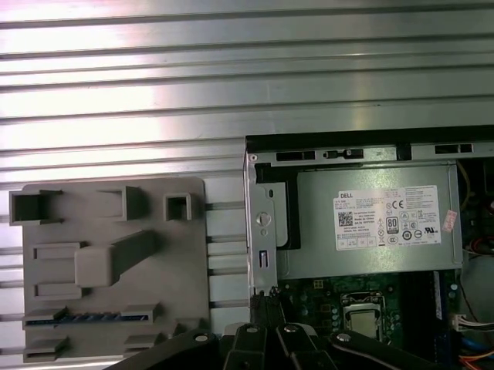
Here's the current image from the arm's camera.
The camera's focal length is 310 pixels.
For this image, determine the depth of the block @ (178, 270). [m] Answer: 0.365 metres
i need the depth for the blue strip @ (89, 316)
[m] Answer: 0.351 metres
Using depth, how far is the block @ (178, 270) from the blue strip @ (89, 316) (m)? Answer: 0.114 metres
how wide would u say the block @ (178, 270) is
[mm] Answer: 220 millimetres
